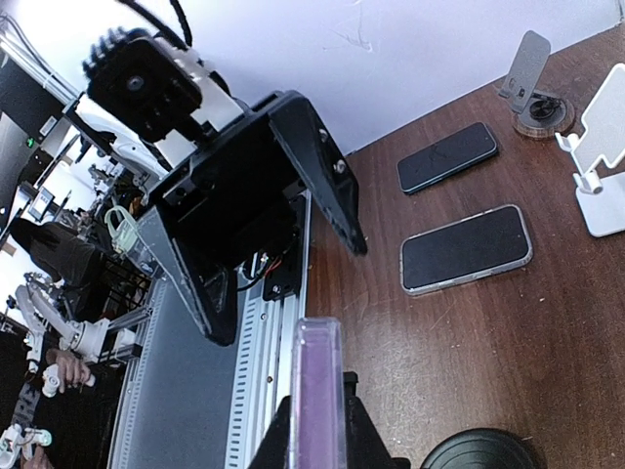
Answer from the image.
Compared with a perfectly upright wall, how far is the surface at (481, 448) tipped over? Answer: about 87°
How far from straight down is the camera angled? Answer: about 52°
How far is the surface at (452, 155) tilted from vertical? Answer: about 88°
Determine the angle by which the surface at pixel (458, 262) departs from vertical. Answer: about 88°
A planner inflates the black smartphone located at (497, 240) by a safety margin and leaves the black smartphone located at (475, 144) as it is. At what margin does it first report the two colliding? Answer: about 8.0 cm
